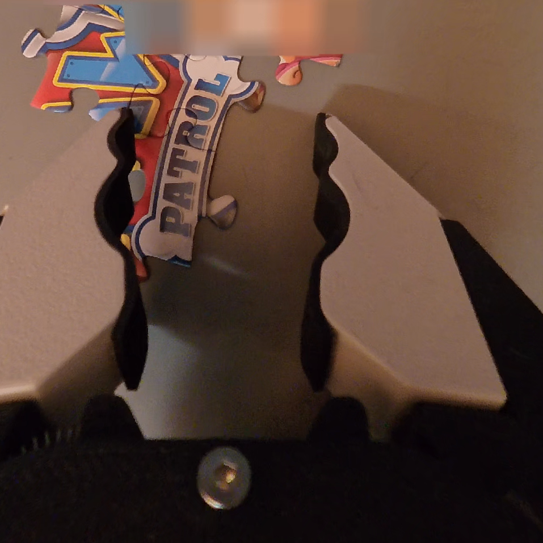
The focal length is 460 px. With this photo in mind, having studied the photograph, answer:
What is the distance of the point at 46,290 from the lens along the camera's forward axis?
0.076 metres

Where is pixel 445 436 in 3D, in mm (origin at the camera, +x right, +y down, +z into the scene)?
(21, 19, 66)

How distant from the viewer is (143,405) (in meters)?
0.147

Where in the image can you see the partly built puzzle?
(100, 69)

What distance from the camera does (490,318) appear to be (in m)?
0.080

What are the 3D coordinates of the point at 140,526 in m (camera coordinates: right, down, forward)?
(-0.014, 0.025, 0.053)

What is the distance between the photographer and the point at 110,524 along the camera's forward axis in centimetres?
5.3

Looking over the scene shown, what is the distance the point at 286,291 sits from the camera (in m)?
0.151

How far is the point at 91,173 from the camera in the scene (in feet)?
0.324

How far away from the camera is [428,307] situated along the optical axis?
0.263 ft

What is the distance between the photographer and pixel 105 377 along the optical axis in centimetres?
7.2
